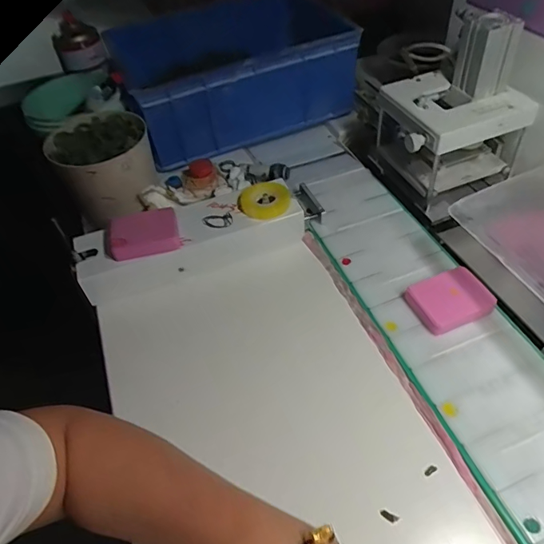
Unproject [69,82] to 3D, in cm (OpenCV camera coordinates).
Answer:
(-28.5, -26.6, 64.6)

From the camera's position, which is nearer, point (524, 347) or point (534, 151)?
point (524, 347)

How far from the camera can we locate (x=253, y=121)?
675 mm

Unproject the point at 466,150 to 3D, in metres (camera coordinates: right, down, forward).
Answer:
(0.248, -0.154, 0.582)

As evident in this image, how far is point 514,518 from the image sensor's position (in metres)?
0.334

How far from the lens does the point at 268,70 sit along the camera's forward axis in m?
0.620

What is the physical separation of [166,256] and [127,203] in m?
0.088

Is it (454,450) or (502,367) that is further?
(502,367)

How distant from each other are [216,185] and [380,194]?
0.210 meters

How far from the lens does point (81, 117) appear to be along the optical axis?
54.3 cm

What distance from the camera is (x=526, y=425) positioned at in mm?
376

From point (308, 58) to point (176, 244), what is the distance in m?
0.346

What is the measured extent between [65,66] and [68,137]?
148mm

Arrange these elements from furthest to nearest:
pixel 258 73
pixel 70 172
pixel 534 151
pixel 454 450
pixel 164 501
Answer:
pixel 258 73 > pixel 534 151 > pixel 70 172 > pixel 454 450 > pixel 164 501

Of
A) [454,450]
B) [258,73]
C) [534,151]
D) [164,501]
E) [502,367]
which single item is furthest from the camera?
[258,73]

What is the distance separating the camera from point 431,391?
401 millimetres

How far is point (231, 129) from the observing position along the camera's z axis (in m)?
0.670

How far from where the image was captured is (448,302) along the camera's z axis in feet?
1.488

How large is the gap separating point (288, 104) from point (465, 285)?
379 millimetres

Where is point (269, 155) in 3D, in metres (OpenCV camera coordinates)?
(-0.004, -0.179, 0.705)

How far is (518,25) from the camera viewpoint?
0.488 meters

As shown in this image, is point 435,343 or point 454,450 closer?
point 454,450

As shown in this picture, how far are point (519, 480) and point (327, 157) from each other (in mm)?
468
